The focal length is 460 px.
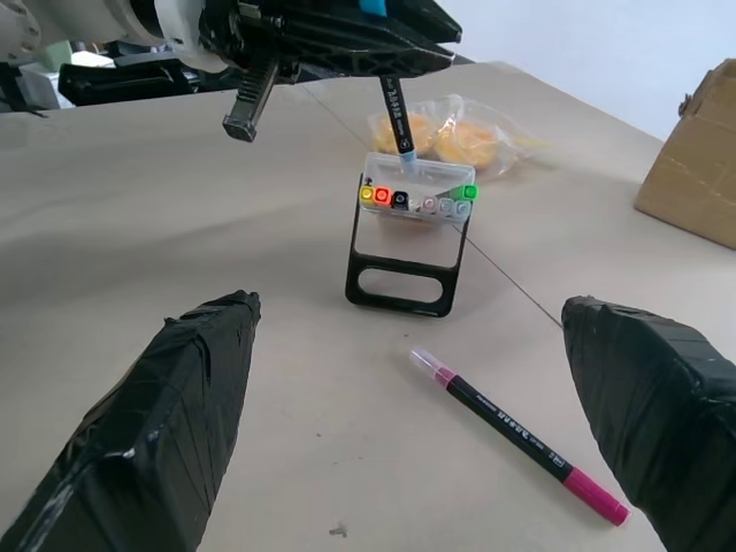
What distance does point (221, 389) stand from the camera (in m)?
0.076

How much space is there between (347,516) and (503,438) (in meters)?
0.089

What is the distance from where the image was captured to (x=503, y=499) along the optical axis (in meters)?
0.211

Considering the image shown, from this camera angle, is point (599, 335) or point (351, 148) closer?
point (599, 335)

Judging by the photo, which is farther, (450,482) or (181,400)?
(450,482)

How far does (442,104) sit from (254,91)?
13.80 inches

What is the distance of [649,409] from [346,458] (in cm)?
17.4

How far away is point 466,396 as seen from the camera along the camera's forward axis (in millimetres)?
246

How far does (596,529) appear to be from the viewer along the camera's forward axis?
20.3 cm

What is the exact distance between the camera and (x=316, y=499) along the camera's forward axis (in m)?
0.204

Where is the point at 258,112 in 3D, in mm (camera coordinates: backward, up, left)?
(-207, 75, 48)

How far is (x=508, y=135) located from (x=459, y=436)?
1.240ft

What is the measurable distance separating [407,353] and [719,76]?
12.83 inches

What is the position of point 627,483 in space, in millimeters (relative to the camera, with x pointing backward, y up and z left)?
(-76, -35, -45)

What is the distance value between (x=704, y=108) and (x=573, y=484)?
31.7 cm

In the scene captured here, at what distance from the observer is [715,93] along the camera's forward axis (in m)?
0.345

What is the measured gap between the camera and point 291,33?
0.186 metres

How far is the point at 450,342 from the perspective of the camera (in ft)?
0.917

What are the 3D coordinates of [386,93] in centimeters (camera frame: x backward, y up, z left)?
(-24.5, 9.9, -1.3)

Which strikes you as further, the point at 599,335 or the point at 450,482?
the point at 450,482

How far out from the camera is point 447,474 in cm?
21.8

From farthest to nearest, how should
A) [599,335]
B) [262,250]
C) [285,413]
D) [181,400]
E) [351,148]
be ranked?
[351,148], [262,250], [285,413], [599,335], [181,400]

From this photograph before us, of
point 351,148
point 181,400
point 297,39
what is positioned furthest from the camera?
point 351,148
